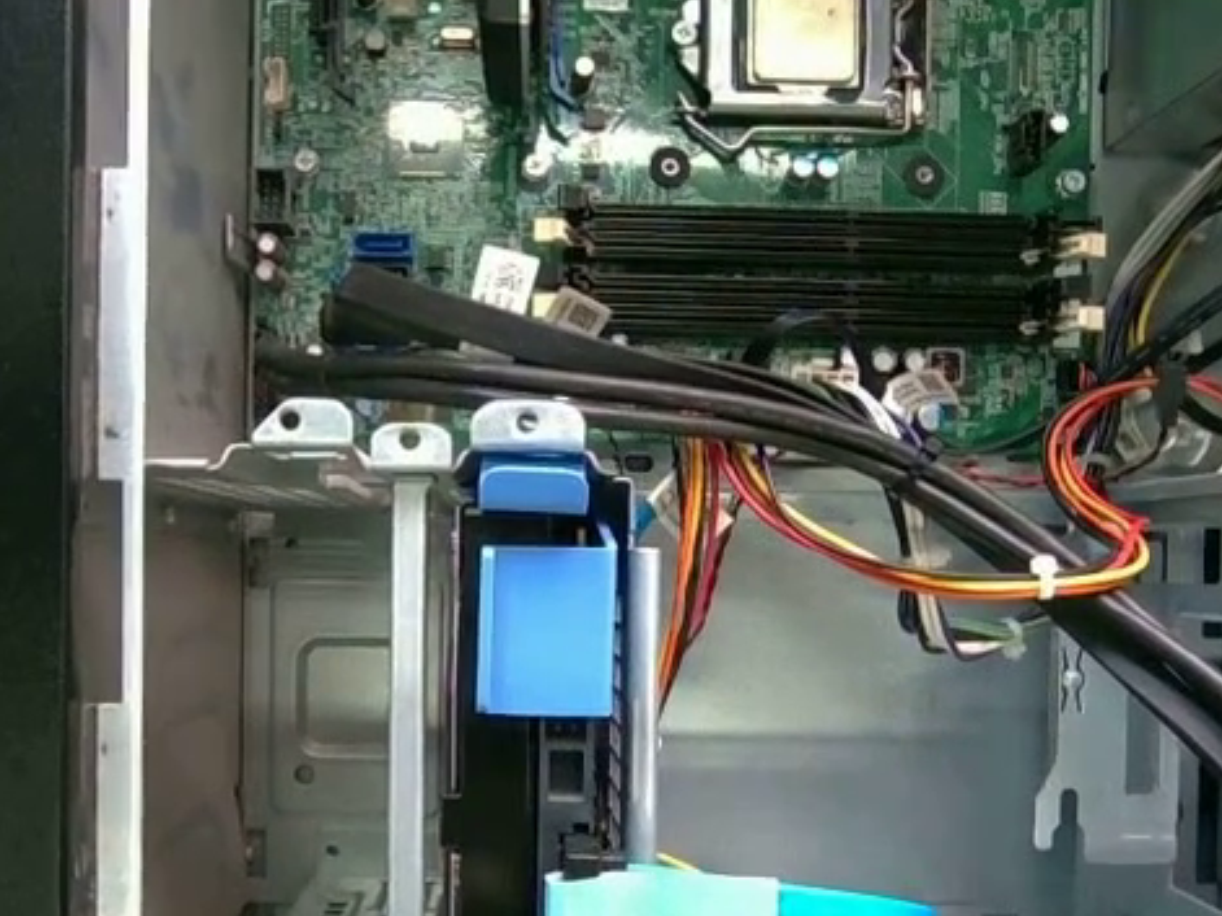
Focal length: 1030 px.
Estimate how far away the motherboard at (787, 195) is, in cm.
29.9
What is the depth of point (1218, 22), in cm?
26.1
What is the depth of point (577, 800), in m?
0.162
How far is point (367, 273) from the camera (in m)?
0.237
